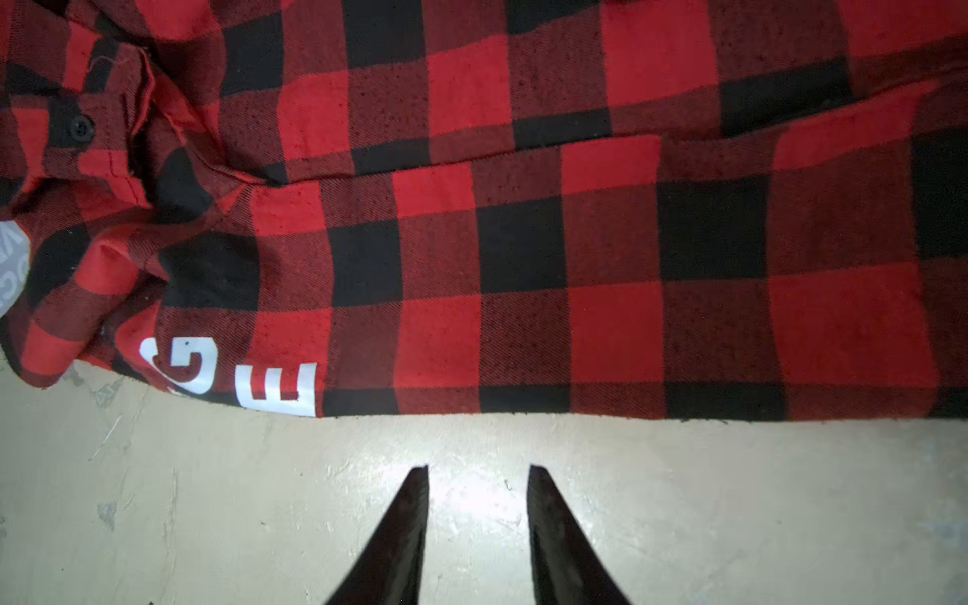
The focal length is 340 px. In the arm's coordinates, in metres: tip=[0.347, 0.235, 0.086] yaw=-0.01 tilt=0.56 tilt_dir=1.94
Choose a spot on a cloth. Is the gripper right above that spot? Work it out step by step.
Cloth: pixel (351, 206)
Spot straight below the gripper: (507, 418)
Error right in the picture ≈ -0.074 m
Error up in the picture ≈ 0.096 m
Picture right, in the arm's axes = (cos(yaw), sin(yaw)) = (cos(-0.01), sin(-0.01)) = (1.000, -0.010)
Picture up, in the arm's axes = (-sin(yaw), cos(yaw)) = (0.010, 1.000)
Move = error right × picture right + error up × picture up = -0.074 × (1.000, -0.010) + 0.096 × (0.010, 1.000) = (-0.073, 0.097) m
Target = tip + move = (0.347, 0.235) + (-0.073, 0.097) = (0.274, 0.332) m
Length of the move = √((-0.073)² + 0.097²) = 0.121 m
Lined up (within 0.02 m)? 0.121 ≥ 0.02, so no
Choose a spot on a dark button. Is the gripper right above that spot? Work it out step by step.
Dark button: pixel (82, 127)
Spot straight below the gripper: (507, 418)
Error right in the picture ≈ -0.206 m
Error up in the picture ≈ 0.136 m
Picture right, in the arm's axes = (cos(yaw), sin(yaw)) = (cos(-0.01), sin(-0.01)) = (1.000, -0.010)
Picture up, in the arm's axes = (-sin(yaw), cos(yaw)) = (0.010, 1.000)
Move = error right × picture right + error up × picture up = -0.206 × (1.000, -0.010) + 0.136 × (0.010, 1.000) = (-0.205, 0.138) m
Target = tip + move = (0.347, 0.235) + (-0.205, 0.138) = (0.142, 0.373) m
Length of the move = √((-0.205)² + 0.138²) = 0.247 m
Lined up (within 0.02 m)? 0.247 ≥ 0.02, so no
